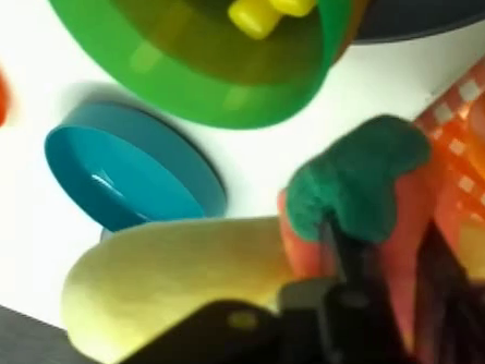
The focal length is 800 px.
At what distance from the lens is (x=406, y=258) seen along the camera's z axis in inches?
5.94

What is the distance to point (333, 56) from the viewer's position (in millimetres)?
172

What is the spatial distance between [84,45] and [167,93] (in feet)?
0.081

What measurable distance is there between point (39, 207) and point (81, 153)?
121mm

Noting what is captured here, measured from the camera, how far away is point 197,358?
0.111 m

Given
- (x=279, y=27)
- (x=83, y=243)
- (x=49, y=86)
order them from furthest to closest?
(x=83, y=243) > (x=49, y=86) > (x=279, y=27)

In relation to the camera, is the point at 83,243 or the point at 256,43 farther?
the point at 83,243

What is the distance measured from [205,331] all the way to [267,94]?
96mm

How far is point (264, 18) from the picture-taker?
20.6cm

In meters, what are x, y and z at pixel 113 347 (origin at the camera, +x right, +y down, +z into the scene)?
(-0.029, 0.037, 0.181)

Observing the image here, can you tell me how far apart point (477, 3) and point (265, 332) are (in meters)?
0.162

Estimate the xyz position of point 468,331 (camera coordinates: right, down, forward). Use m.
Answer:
(0.034, 0.023, 0.123)

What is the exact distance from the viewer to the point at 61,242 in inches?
24.09

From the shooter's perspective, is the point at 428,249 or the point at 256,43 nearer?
the point at 428,249

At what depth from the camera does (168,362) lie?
0.111 m

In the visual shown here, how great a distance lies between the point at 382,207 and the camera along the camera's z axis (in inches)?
6.23

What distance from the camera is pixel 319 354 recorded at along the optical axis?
12.2 cm
